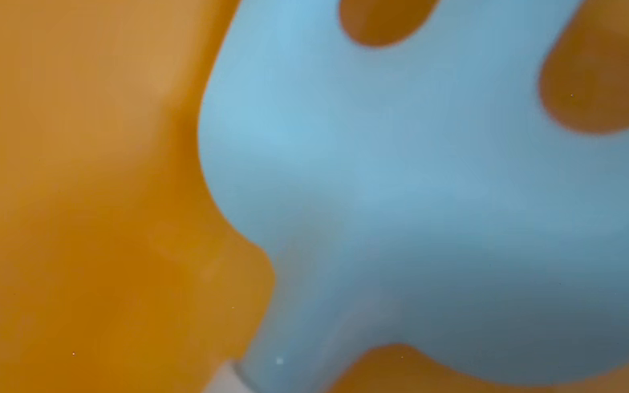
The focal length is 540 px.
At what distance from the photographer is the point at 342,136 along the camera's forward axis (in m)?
0.081

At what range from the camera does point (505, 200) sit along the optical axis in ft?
0.254

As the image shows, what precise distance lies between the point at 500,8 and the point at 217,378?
0.058 m

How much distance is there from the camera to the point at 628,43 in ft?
0.318

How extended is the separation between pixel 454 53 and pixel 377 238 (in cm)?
2.2

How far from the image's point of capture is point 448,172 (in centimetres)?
7.8

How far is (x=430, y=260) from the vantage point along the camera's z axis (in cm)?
7.9

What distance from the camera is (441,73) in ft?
0.261

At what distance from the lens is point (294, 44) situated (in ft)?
0.275

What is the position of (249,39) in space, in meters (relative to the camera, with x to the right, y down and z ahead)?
(-0.010, -0.021, 0.085)

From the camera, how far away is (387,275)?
0.080 metres

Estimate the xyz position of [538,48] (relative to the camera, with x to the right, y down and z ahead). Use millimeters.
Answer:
(23, -15, 78)

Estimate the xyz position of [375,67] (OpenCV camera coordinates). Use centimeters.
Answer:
(0.6, -1.5, 8.2)

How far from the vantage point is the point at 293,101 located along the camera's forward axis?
83mm
